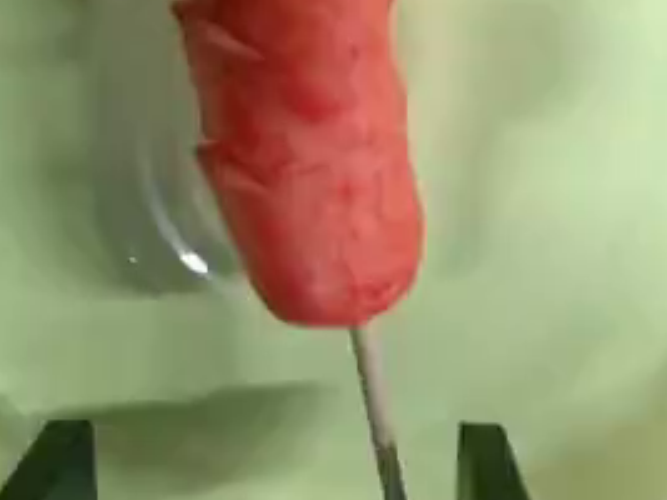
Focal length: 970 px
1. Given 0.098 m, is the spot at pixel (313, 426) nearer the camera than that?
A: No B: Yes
A
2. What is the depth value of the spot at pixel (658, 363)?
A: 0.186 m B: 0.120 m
A
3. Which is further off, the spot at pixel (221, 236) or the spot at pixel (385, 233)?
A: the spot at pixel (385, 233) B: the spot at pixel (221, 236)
B
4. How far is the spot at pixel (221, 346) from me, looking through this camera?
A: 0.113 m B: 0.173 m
B
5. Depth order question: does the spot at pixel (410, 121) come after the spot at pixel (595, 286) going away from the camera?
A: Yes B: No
B
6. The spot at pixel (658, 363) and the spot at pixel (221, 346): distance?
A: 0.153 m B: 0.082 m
B
